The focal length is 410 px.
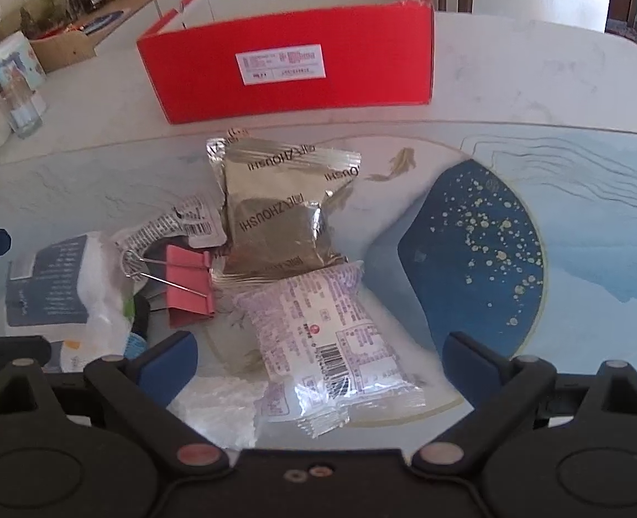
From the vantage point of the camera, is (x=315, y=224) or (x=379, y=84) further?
(x=379, y=84)

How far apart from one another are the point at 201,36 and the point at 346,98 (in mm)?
150

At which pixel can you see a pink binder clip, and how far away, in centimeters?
(190,283), 25.9 centimeters

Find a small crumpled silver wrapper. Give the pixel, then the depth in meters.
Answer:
(176,222), 0.297 meters

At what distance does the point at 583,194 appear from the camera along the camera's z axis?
10.85 inches

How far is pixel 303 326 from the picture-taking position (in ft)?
0.656

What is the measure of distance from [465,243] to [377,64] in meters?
0.183

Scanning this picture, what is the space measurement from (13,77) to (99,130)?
0.387 metres

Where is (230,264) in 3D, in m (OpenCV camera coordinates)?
(-0.059, 0.004, 0.271)

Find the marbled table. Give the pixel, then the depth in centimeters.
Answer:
(580, 94), 35.4 centimeters

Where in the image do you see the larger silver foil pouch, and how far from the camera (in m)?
[281, 211], 0.247 m

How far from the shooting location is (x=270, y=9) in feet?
1.571

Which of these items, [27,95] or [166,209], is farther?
[27,95]

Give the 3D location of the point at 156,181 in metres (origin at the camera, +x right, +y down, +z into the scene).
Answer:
(-0.152, -0.071, 0.360)

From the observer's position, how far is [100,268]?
0.214m

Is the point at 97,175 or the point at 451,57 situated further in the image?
the point at 451,57

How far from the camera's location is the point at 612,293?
224 millimetres

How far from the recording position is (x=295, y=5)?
18.57 inches

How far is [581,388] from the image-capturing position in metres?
0.075

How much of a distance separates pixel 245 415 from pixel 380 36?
30.5 centimetres

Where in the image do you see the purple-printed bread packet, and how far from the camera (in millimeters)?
[331, 332], 199 millimeters

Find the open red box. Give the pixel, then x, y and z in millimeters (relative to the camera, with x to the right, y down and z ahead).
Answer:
(292,67), at (-24, -173, 346)

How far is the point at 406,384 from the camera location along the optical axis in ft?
0.646
